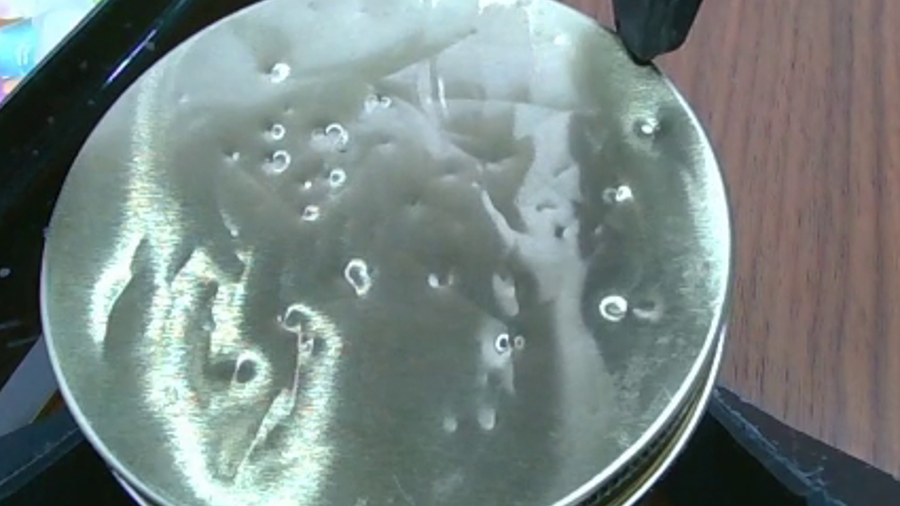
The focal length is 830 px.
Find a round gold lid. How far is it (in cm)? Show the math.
Position in the image: (390, 248)
Edges: (46, 320), (727, 224)
Span in pixels = sqrt((727 - 46)^2 + (320 - 224)^2) = 688 px
True span: about 7.8 cm
Distance from the camera = focal length * true span / span in pixels = 830 * 7.8 / 688 = 9.4 cm
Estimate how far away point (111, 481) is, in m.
0.109
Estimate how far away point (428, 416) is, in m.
0.085
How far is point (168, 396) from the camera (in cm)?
8.7
